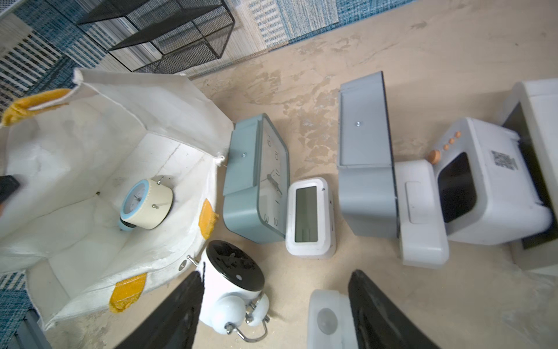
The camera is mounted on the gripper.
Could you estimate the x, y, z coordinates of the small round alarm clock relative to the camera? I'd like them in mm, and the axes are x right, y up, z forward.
(-235, -53, 357)
